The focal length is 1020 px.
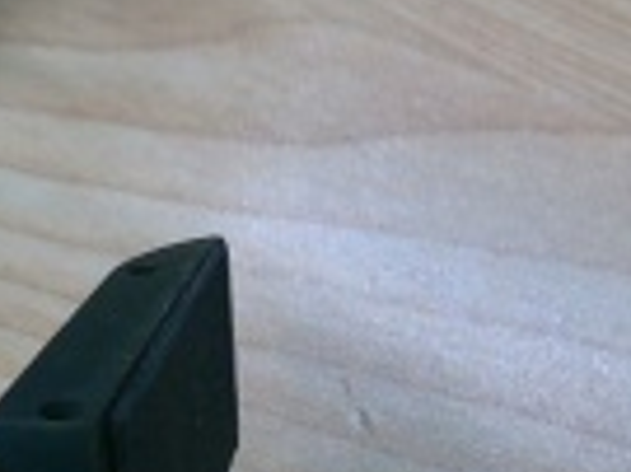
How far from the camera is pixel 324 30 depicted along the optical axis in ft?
0.513

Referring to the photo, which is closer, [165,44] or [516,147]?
[516,147]

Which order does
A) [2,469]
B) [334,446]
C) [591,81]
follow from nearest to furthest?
[2,469] < [334,446] < [591,81]

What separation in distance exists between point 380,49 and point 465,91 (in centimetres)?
1.5

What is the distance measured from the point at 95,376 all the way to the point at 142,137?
0.258 ft

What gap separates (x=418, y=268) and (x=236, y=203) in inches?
1.09

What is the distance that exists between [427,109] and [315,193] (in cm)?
2.1

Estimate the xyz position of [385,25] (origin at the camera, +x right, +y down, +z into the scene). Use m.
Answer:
(0.011, -0.032, 0.155)

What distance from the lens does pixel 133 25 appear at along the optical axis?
164mm

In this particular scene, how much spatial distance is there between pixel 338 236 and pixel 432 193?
0.014 m

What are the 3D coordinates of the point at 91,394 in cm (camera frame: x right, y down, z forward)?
(-1.6, 1.1, 7.4)

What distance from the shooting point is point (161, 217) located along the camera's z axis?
0.470 feet

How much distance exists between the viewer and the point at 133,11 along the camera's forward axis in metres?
0.166

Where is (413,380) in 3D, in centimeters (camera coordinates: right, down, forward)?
(1.2, 1.8, 12.3)

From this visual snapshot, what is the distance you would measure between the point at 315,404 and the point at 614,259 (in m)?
0.042

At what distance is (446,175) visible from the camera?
138mm

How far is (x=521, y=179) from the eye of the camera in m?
0.136

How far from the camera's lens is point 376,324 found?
0.128 meters

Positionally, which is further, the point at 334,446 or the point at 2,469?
the point at 334,446

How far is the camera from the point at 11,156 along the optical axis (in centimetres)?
15.4

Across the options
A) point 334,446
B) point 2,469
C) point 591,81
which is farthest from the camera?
point 591,81

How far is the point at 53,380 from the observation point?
0.253 feet
